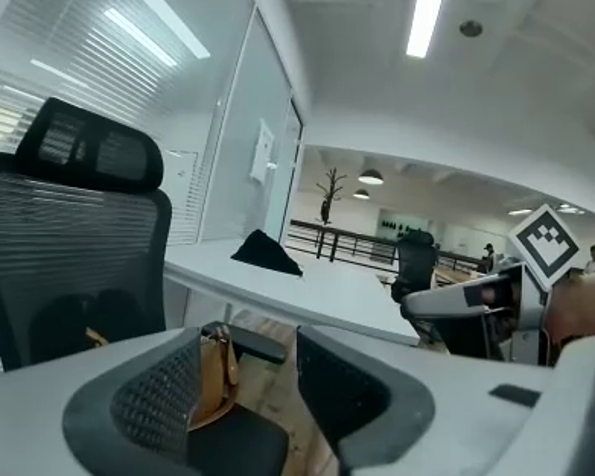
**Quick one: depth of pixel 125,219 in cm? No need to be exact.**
49 cm

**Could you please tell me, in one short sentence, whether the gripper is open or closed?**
The gripper is open.

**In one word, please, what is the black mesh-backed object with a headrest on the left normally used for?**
Sitting

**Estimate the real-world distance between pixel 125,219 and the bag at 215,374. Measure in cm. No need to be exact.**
45 cm

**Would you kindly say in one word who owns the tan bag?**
Unknown

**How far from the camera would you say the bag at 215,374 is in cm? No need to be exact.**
47 cm

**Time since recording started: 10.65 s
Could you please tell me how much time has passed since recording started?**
10.65 seconds

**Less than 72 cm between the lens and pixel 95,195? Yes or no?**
yes

